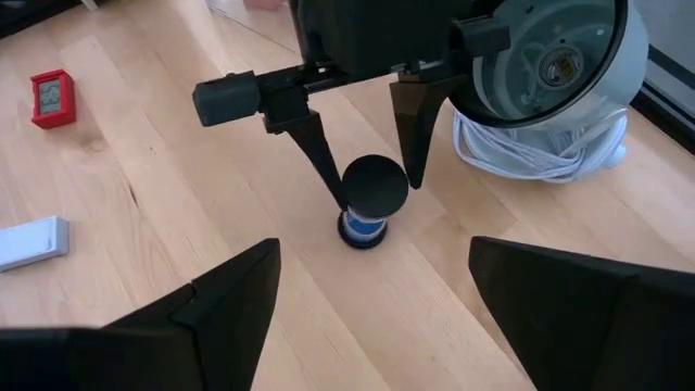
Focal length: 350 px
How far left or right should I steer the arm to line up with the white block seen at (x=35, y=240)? The horizontal offset in the image from the tool tip to the white block seen at (x=35, y=240) is 293mm left.
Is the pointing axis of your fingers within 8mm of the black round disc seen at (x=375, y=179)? no
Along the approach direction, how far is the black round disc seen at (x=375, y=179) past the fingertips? The axial distance from the jaws to the black round disc seen at (x=375, y=179) is 131mm.
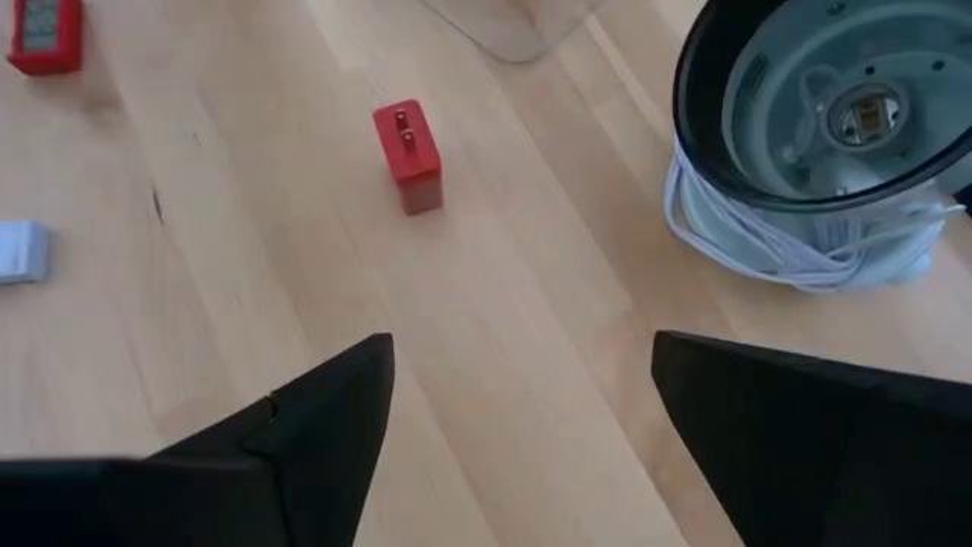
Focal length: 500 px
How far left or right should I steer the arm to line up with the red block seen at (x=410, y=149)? The horizontal offset in the image from the tool tip to the red block seen at (x=410, y=149) is 52mm left.
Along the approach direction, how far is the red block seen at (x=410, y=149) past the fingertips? The axial distance from the jaws to the red block seen at (x=410, y=149) is 183mm.
